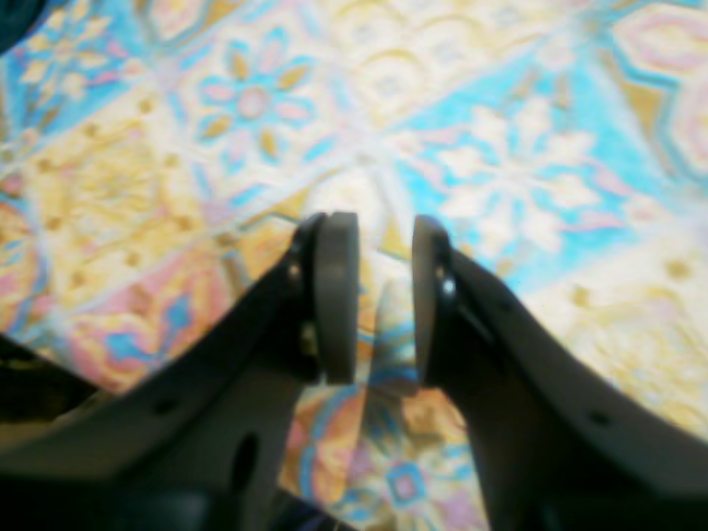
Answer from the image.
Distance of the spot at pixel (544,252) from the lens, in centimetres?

15.2 centimetres.

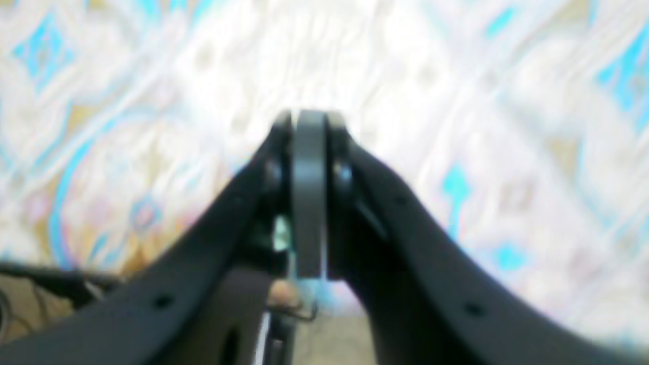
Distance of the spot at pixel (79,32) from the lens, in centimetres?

17.2 centimetres.

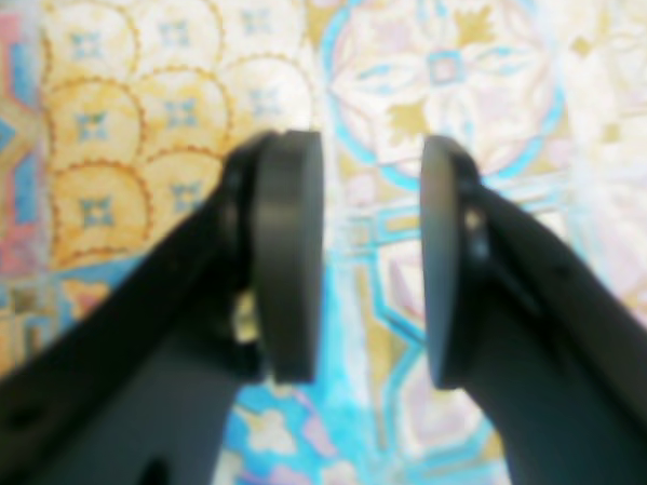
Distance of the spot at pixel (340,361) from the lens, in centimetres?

18.7 centimetres.

